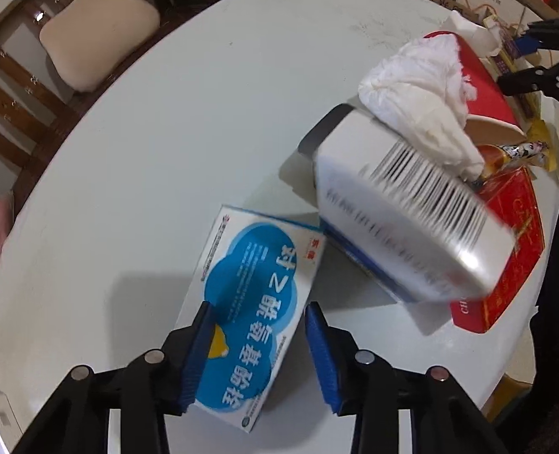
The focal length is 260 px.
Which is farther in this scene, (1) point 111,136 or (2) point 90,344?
(1) point 111,136

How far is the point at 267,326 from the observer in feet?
0.403

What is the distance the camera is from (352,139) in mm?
64

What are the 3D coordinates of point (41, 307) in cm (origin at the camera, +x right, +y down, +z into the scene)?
(-23.0, 7.4, 16.1)

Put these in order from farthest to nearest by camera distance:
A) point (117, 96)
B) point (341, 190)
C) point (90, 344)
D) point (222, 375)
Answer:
point (117, 96) > point (90, 344) > point (222, 375) > point (341, 190)

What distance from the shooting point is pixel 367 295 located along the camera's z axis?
0.432 feet

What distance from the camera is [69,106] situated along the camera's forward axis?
0.662 m

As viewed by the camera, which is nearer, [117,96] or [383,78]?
[383,78]

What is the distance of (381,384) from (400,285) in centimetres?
4.7

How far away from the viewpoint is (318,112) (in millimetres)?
172

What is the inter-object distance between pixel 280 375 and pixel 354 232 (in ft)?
0.292

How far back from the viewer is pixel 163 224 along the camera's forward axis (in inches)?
6.42

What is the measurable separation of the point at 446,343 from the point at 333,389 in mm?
94

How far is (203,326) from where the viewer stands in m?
0.100

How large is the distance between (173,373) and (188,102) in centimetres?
20.7

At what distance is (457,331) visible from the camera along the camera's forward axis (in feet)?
0.381

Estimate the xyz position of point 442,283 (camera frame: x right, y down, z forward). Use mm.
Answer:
(50, 16, 66)

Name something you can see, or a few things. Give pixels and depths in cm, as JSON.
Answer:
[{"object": "blue box", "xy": [259, 305], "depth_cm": 12.7}, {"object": "white box", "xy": [410, 230], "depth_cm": 5.9}]
